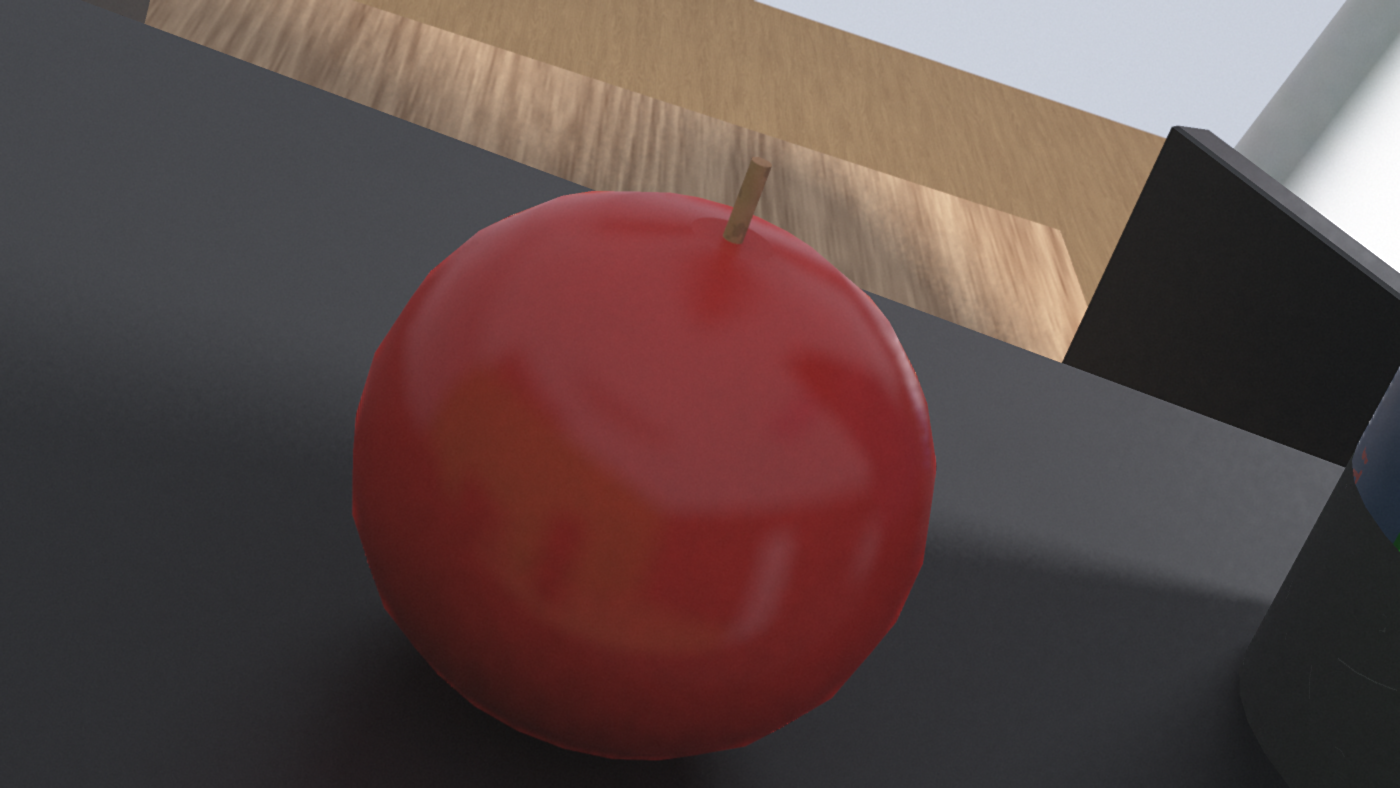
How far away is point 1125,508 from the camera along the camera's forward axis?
1.298 feet

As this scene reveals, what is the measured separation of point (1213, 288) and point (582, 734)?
15.14 inches

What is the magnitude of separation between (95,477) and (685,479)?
95 mm

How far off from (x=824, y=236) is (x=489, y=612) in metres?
1.079

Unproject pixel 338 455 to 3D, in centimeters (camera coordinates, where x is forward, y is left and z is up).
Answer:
(32.3, 5.2, -0.9)

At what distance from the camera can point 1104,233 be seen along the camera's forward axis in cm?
428.0

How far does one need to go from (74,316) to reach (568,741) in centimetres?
11.5

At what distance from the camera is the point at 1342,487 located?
340 mm

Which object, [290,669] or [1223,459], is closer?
[290,669]

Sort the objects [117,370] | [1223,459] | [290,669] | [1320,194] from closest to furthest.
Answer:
[290,669]
[117,370]
[1223,459]
[1320,194]

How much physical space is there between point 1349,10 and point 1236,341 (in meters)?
0.197

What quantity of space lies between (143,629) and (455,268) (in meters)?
0.059

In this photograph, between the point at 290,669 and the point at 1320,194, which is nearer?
the point at 290,669

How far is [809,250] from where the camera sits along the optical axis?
0.898 feet

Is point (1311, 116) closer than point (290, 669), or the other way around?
point (290, 669)

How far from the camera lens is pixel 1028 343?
4.205 feet

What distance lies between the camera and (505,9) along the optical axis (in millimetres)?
4242

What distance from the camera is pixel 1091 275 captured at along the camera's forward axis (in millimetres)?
4054

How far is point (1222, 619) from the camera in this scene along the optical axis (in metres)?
0.371

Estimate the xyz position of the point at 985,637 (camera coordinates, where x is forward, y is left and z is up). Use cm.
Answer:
(34.0, -4.3, -3.7)

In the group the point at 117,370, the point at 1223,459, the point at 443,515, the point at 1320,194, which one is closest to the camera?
the point at 443,515

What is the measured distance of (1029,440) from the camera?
1.335 feet

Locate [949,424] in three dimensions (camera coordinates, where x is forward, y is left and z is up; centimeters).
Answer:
(40.1, -4.5, -0.5)
